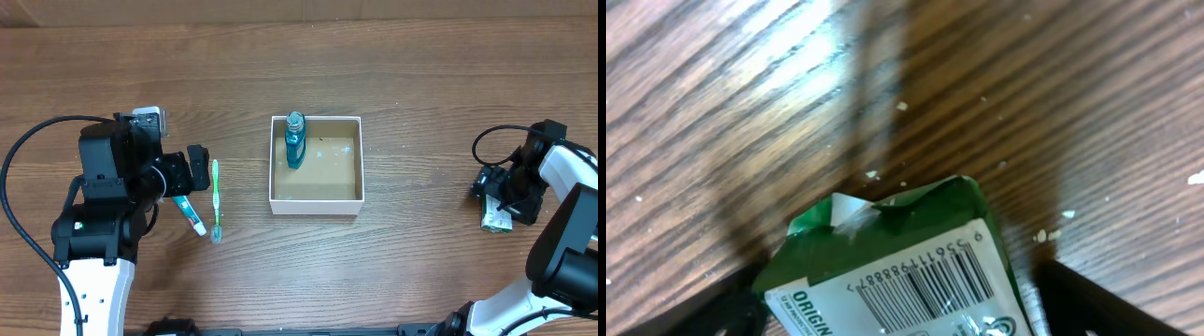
Report the depth value at the green packet located at (914, 252). A rough figure will do. Spell it out.
=> Six centimetres.
How far from the camera would you say the spot at pixel (980, 33) is? A rough figure will do. Spell it out.
=> Seven centimetres.
Is the camera more than 20 centimetres away from the spot at pixel (643, 236)? (yes/no)
=> No.
Please report the distance between the lens and the spot at pixel (710, 150). A rough figure will do. Spell it out.
=> Eight centimetres.
